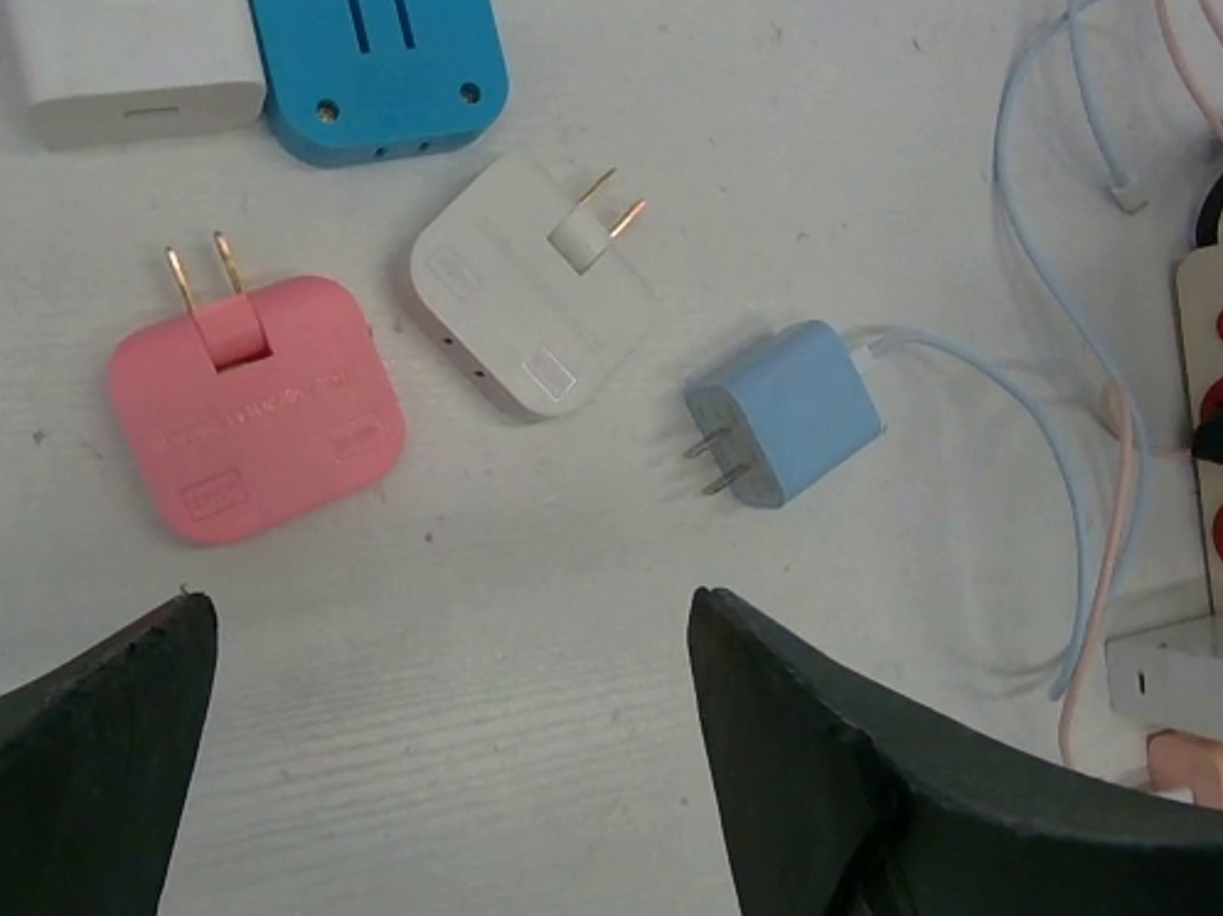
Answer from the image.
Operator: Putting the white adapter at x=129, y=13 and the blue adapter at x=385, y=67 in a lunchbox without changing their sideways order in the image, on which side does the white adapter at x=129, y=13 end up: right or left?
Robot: Left
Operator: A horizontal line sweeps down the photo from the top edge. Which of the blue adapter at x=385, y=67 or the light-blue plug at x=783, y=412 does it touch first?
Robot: The blue adapter
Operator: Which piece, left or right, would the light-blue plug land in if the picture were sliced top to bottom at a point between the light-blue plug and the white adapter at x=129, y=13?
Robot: Right
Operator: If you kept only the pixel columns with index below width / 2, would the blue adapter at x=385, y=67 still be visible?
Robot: Yes
